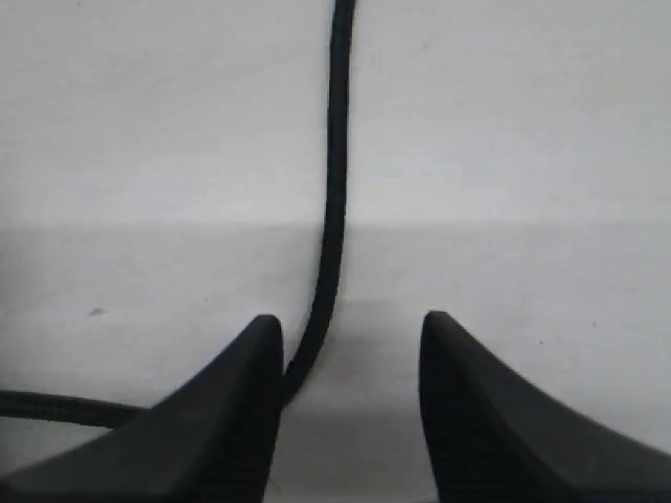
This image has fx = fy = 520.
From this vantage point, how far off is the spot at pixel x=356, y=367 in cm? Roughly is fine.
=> approx. 16 cm
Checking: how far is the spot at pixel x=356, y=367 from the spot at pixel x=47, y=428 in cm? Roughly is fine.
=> approx. 10 cm
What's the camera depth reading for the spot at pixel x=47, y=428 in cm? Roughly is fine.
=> approx. 16 cm
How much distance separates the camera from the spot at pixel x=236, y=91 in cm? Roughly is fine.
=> approx. 17 cm
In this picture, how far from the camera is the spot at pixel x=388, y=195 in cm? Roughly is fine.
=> approx. 17 cm
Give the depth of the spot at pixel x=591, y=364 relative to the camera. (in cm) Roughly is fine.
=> approx. 17 cm
